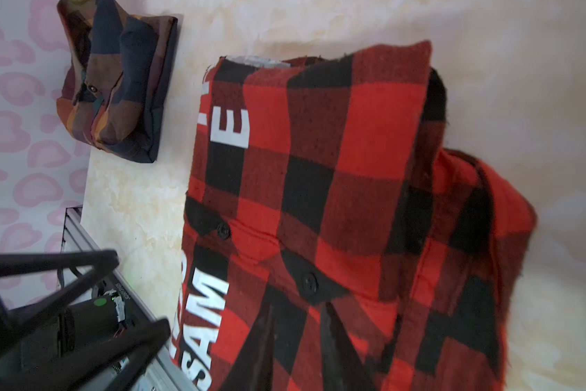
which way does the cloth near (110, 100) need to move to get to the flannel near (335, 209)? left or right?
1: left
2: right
2
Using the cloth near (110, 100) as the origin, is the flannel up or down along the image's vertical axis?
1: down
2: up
1
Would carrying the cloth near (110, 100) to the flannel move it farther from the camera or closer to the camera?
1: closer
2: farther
1
